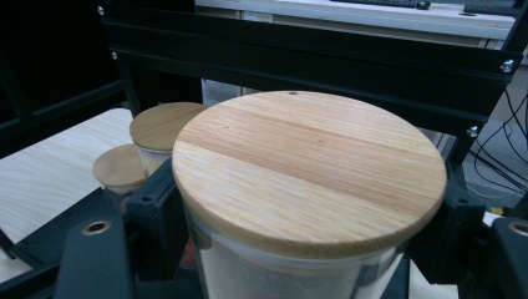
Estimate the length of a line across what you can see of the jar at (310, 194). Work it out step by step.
True span: about 5.7 cm
Opposite edges: (182, 194), (443, 194)
Span in the image = 443 - 182 = 261 px
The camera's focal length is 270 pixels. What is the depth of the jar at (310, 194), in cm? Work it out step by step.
Distance from the camera = focal length * true span / span in the image = 270 * 5.7 / 261 = 5.9 cm
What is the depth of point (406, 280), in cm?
27.3
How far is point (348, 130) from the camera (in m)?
0.079
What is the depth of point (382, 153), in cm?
7.0
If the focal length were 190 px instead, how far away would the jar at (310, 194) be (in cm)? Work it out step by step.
Distance from the camera = focal length * true span / span in the image = 190 * 5.7 / 261 = 4.1 cm
